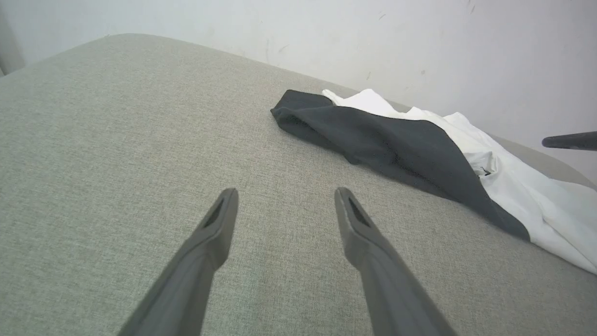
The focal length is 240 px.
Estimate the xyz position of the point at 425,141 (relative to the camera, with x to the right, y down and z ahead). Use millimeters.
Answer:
(130, -28, 246)

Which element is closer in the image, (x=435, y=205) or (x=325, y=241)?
(x=325, y=241)

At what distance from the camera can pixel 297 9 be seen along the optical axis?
52.7cm

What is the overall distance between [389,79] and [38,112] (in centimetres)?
64.9

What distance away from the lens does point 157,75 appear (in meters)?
0.30

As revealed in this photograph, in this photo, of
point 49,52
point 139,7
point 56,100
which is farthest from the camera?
point 49,52

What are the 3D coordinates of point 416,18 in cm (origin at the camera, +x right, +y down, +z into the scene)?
(26.3, -33.4, 51.6)

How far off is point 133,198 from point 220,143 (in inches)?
3.40

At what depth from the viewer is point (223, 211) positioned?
3.33 inches

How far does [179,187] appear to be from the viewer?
0.19m

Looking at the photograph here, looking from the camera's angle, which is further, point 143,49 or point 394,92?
point 394,92

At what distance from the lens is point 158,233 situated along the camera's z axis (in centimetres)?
16.8

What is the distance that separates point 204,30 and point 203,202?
55.5 centimetres

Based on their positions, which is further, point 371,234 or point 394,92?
point 394,92

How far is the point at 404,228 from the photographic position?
0.712 feet

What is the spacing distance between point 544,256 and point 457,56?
1.625ft

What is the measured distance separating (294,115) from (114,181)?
0.545 ft

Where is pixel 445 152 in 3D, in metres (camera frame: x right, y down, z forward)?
(0.148, -0.015, 0.242)

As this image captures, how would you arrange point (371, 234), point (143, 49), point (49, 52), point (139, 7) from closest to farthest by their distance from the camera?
1. point (371, 234)
2. point (143, 49)
3. point (139, 7)
4. point (49, 52)

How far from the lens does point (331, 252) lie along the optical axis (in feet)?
0.61

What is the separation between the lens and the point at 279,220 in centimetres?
19.3

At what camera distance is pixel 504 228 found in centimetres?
24.4

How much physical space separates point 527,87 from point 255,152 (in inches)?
29.21
